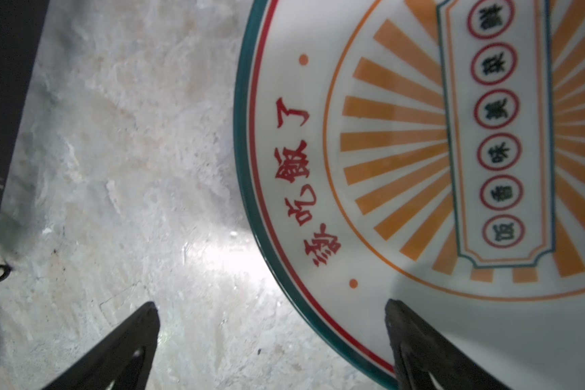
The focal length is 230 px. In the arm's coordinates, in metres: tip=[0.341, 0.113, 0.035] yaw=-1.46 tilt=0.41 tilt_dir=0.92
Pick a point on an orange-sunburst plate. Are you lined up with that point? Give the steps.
Orange-sunburst plate: pixel (393, 142)
Going straight down, the gripper lands at: (283, 276)
Offset right in the image: about 0.045 m
Offset up in the image: about 0.064 m
Image right, in the arm's axes = (cos(yaw), sin(yaw)) = (cos(-1.46), sin(-1.46)) = (0.111, -0.994)
Image up, in the arm's axes = (-sin(yaw), cos(yaw)) = (0.994, 0.111)
Move = offset right * image right + offset up * image up = 0.045 * (0.111, -0.994) + 0.064 * (0.994, 0.111) = (0.069, -0.038) m
New position = tip + move = (0.341, 0.113) + (0.069, -0.038) = (0.410, 0.075) m
Distance to move = sqrt(0.069^2 + (-0.038)^2) = 0.079 m
Lined up (within 0.02 m)? 0.079 >= 0.02, so no
